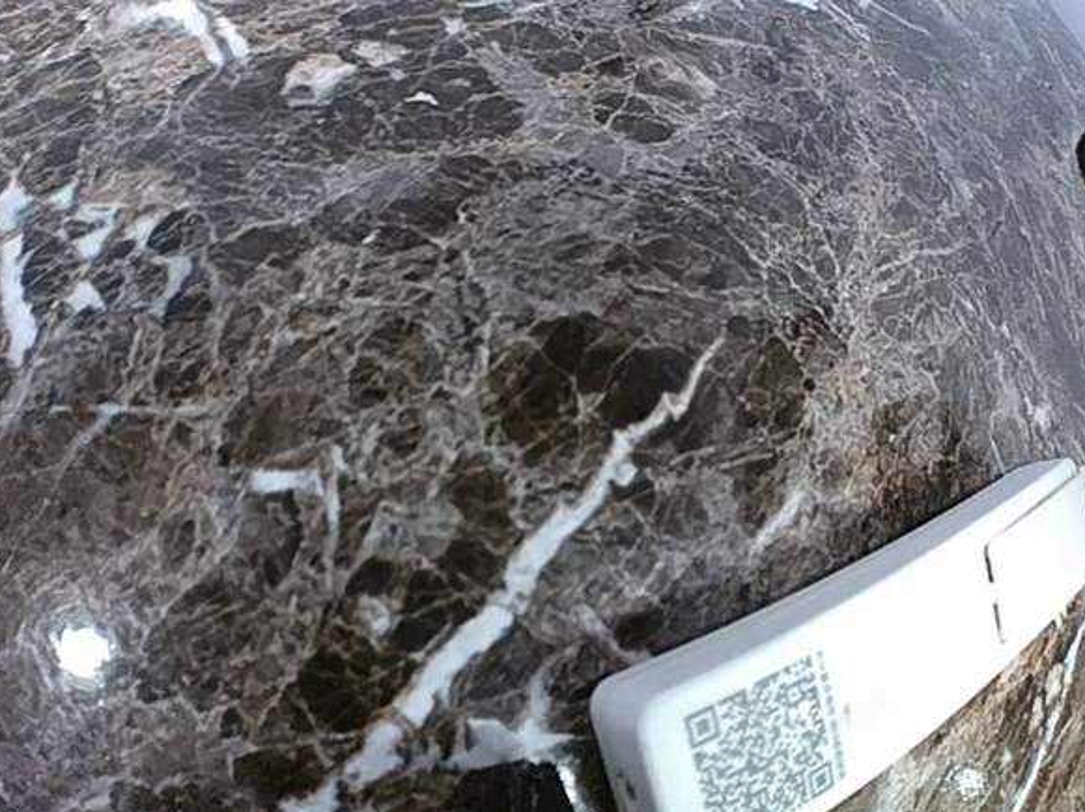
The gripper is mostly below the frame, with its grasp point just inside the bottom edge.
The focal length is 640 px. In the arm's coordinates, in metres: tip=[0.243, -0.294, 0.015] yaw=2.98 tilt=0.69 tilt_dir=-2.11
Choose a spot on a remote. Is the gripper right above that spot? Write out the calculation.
Remote: pixel (736, 736)
Where the gripper would land: (518, 782)
Error right in the picture ≈ 0.028 m
Error up in the picture ≈ 0.010 m
Picture right, in the arm's axes = (cos(yaw), sin(yaw)) = (cos(2.98), sin(2.98)) = (-0.987, 0.161)
Picture up, in the arm's axes = (-sin(yaw), cos(yaw)) = (-0.161, -0.987)
Move = error right × picture right + error up × picture up = 0.028 × (-0.987, 0.161) + 0.010 × (-0.161, -0.987) = (-0.029, -0.005) m
Goal = tip + move = (0.243, -0.294) + (-0.029, -0.005) = (0.214, -0.299) m
Length of the move = √((-0.029)² + (-0.005)²) = 0.029 m
Lined up (within 0.02 m)? 0.029 ≥ 0.02, so no
